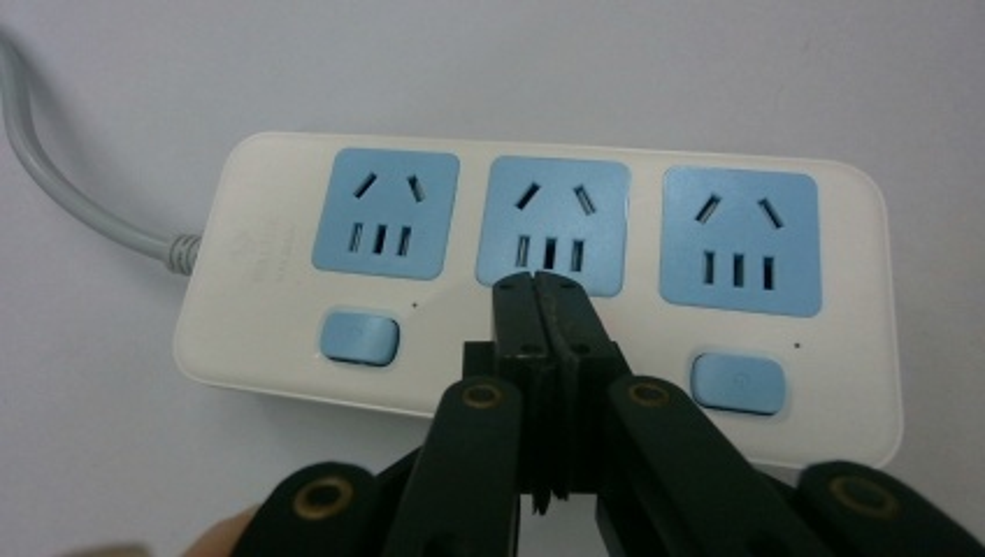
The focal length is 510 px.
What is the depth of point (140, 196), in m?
0.17
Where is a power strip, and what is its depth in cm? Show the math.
Location: (723, 249)
Opposite edges: (196, 273), (894, 319)
Size in pixels = √((894 − 196)² + (319 − 273)²) = 700 px
Physical size ≈ 16.4 cm
Distance from the camera = focal length × physical size / size in pixels = 510 × 16.4 / 700 = 11.9 cm
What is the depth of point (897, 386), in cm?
10.3
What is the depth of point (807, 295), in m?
0.11
